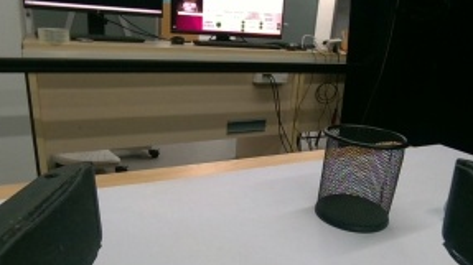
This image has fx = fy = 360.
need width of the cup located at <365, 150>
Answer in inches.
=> 3.0
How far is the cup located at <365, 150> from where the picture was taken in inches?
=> 13.9
